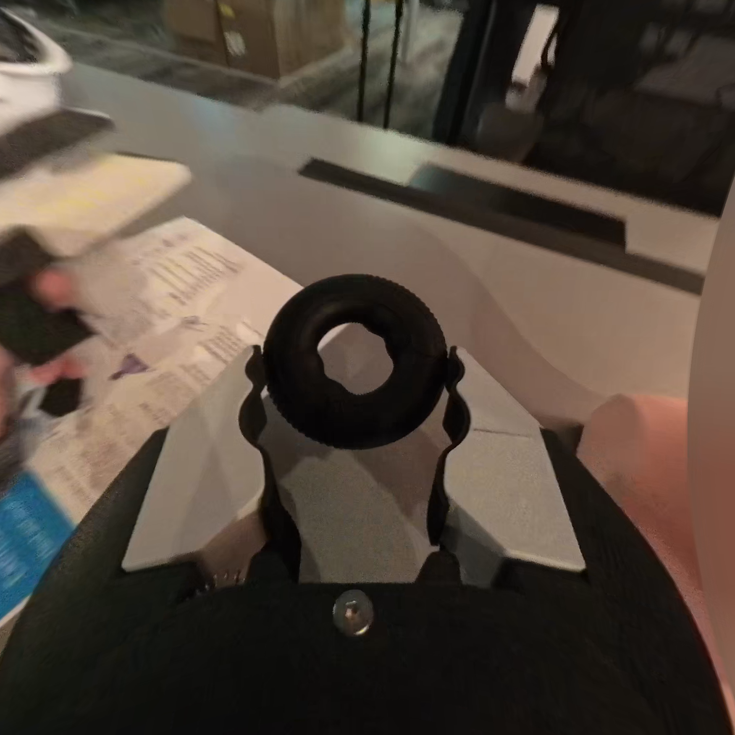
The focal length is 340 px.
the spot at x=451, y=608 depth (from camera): 2.0 in
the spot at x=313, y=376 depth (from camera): 5.1 in
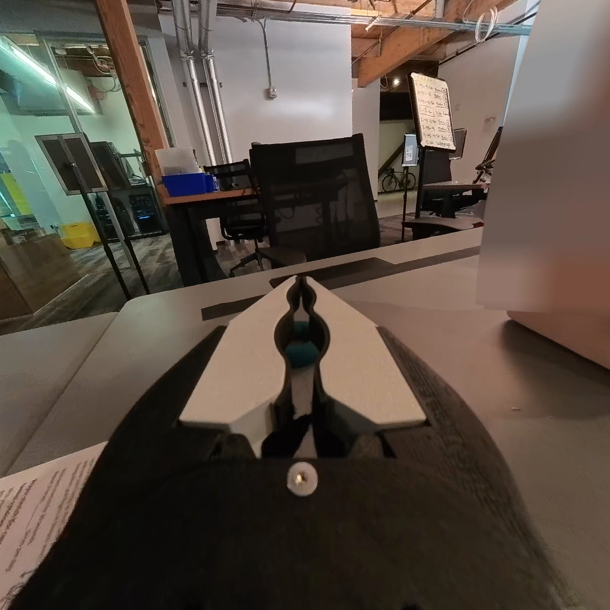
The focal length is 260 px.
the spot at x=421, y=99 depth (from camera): 43.9 in
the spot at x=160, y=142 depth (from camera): 82.7 in
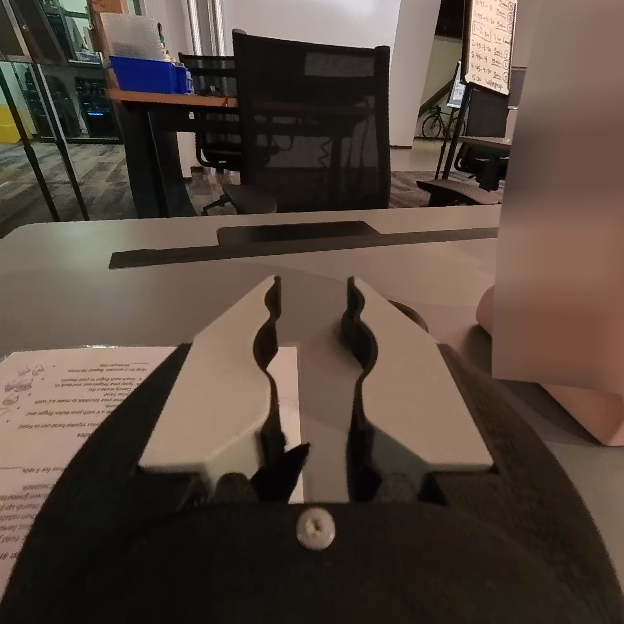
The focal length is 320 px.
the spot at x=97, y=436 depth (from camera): 2.7 in
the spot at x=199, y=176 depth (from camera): 154.9 in
